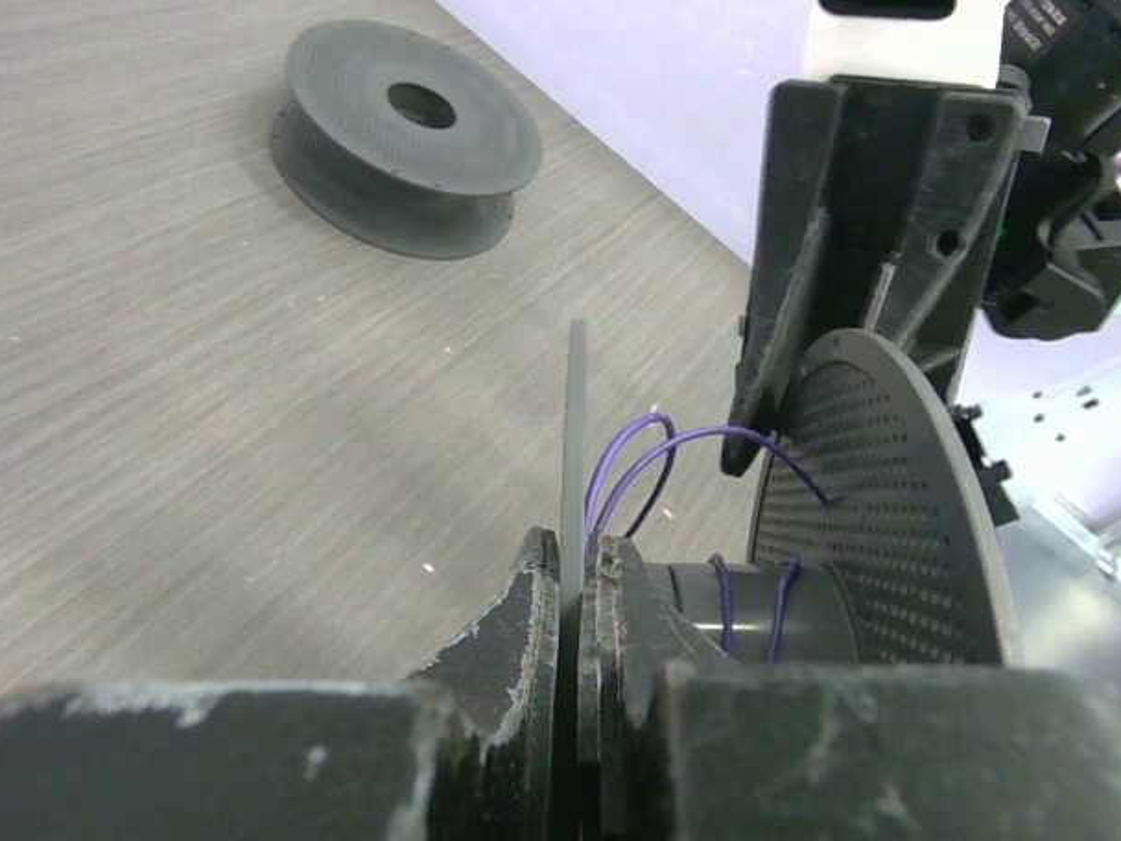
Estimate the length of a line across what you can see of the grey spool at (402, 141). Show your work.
Physical span ~ 17.0 cm
Edge pixels: (287, 84), (512, 197)
Apparent span = sqrt((512 - 287)**2 + (197 - 84)**2) = 252 px
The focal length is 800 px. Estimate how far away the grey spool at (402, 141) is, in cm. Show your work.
Depth = focal length * physical span / apparent span = 800 * 17.0 / 252 = 54.0 cm
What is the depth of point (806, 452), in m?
0.207
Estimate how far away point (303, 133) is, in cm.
61.5
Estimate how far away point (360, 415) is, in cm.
50.1
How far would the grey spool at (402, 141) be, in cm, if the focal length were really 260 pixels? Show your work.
Depth = focal length * physical span / apparent span = 260 * 17.0 / 252 = 17.5 cm
